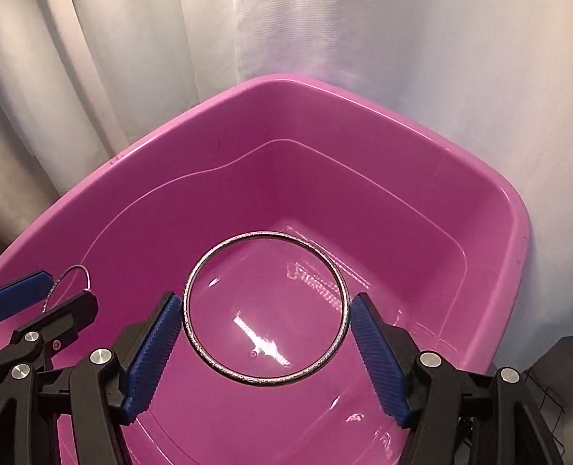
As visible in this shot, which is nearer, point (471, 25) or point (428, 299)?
point (471, 25)

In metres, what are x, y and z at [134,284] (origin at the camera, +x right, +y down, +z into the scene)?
(-0.143, 0.049, 0.252)

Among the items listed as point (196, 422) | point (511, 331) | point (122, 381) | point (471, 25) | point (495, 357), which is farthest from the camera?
point (196, 422)

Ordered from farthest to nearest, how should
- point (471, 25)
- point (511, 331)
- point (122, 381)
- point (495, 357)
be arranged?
1. point (495, 357)
2. point (511, 331)
3. point (471, 25)
4. point (122, 381)

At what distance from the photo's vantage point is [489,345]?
10.5 centimetres

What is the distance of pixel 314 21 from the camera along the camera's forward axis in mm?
180

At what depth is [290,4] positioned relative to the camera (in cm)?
17.6

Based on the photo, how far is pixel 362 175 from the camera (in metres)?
0.25

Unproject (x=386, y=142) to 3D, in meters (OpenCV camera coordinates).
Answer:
(0.078, -0.069, 0.214)

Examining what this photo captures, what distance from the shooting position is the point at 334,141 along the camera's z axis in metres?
0.25

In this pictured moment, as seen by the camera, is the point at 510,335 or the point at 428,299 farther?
the point at 428,299

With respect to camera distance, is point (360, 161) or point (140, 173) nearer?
point (140, 173)

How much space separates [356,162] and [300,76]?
9.0cm

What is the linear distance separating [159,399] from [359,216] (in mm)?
279

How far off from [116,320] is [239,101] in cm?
23.9

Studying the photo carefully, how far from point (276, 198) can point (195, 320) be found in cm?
16.5

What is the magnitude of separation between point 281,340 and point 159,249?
0.15m

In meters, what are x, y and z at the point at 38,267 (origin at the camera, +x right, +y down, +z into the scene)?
(-0.185, 0.028, 0.164)

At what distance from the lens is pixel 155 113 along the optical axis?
39.7cm

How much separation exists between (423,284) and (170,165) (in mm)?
250

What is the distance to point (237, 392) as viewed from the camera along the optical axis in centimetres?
26.1

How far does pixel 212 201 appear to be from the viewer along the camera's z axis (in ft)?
0.90

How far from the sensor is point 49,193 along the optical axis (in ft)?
1.25
